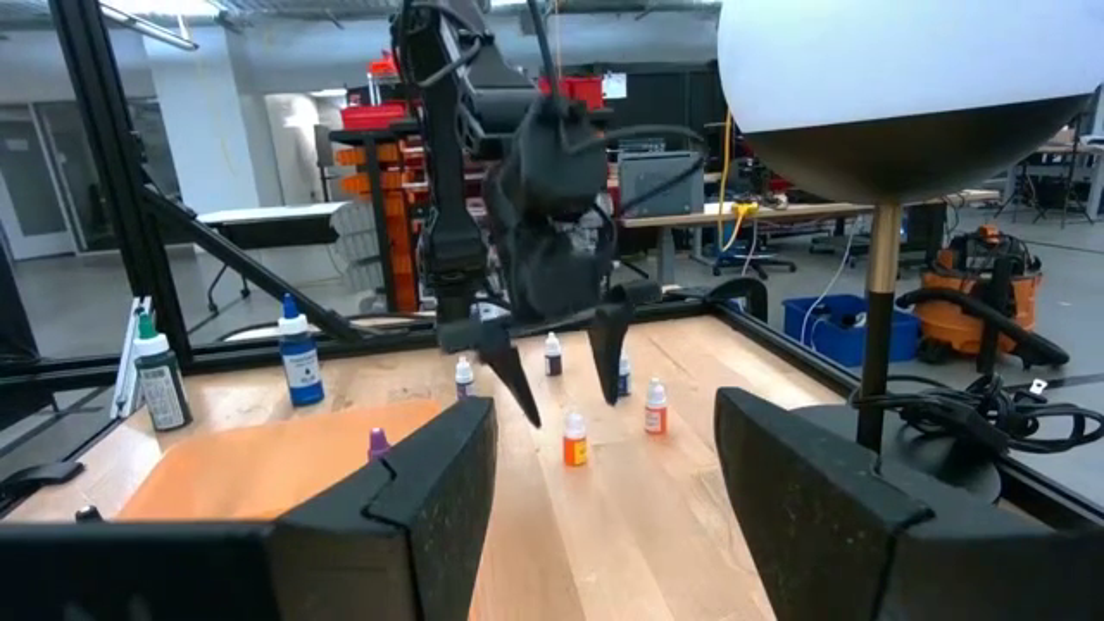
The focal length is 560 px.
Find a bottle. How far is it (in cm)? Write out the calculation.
Location: (156, 363)
Edges: (142, 315), (174, 428)
Apparent size = √((174 − 142)² + (428 − 315)²) = 117 px
Physical size ≈ 11.9 cm
Distance = focal length × physical size / apparent size = 560 × 11.9 / 117 = 57.0 cm
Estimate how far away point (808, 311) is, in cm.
271.4
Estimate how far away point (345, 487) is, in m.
0.06
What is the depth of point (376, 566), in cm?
4.9
